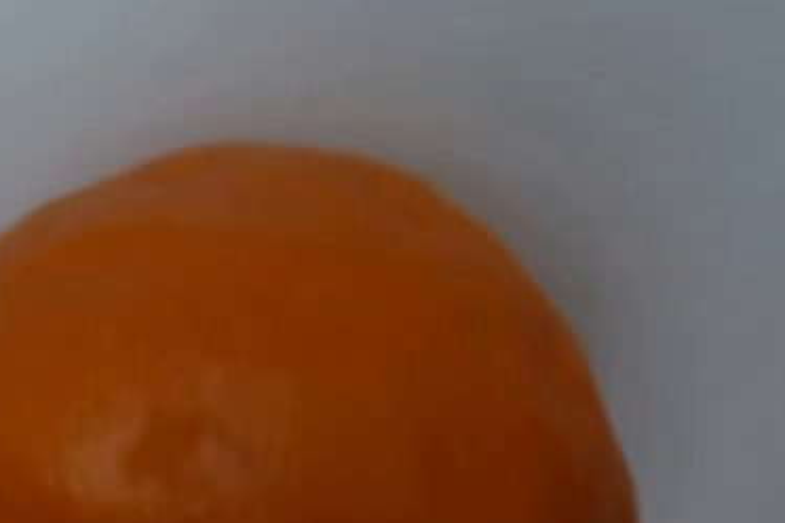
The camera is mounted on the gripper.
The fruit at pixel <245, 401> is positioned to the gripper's left.
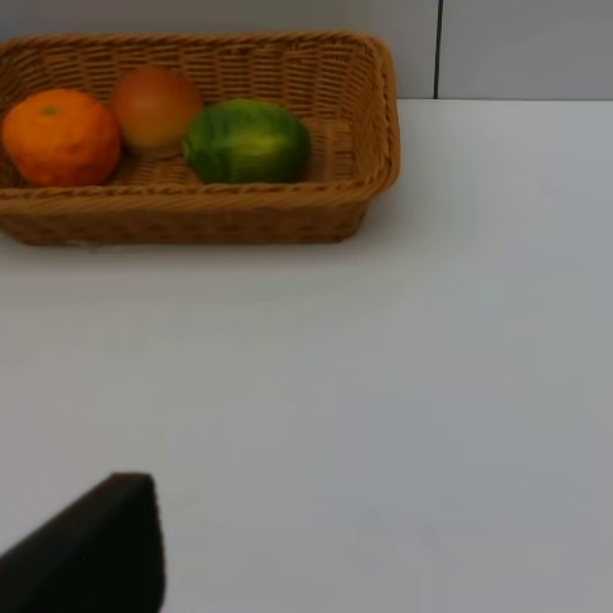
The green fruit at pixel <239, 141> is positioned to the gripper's left.
